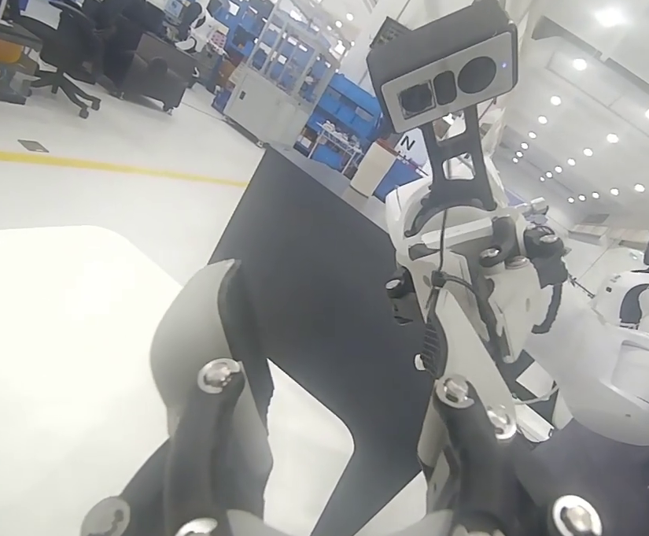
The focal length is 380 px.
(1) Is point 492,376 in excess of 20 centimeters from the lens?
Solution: no
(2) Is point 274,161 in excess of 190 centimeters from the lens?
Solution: no
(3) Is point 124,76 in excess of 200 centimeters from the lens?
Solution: yes
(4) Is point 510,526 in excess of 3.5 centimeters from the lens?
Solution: yes
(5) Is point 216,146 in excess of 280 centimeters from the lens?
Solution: yes
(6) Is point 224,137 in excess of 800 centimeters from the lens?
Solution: no
